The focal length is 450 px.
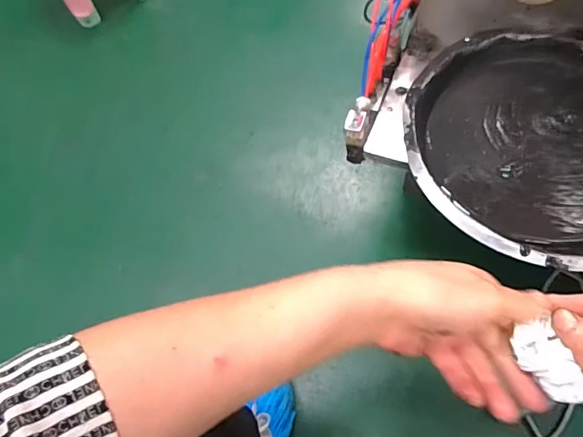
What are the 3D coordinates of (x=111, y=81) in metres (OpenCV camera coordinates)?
(-0.387, -0.298, 0.957)

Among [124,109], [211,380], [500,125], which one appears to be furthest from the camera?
[124,109]

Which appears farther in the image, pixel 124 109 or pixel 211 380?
pixel 124 109

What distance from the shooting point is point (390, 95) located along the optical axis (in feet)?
1.717

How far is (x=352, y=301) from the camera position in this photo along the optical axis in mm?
256

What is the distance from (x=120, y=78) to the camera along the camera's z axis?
0.956 metres

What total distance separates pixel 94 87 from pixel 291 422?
772mm

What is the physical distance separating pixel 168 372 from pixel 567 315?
0.247 metres

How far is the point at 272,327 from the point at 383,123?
0.337 metres

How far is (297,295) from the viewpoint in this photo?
0.255m

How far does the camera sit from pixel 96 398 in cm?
21.3

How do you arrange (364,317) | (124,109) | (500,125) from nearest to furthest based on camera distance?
1. (364,317)
2. (500,125)
3. (124,109)

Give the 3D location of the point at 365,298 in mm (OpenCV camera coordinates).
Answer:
(42, 44, 257)

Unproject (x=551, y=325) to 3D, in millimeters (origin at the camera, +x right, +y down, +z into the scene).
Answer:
(171, 70, 297)

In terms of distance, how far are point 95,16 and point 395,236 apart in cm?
87.0

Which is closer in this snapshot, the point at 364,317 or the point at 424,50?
the point at 364,317

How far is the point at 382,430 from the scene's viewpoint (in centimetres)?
65.9

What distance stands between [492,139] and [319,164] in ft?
1.465

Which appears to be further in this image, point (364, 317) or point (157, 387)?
point (364, 317)

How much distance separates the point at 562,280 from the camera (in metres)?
0.712

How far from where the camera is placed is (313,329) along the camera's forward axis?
0.828ft

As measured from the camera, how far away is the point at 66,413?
208 mm

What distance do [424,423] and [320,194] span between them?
40.4cm
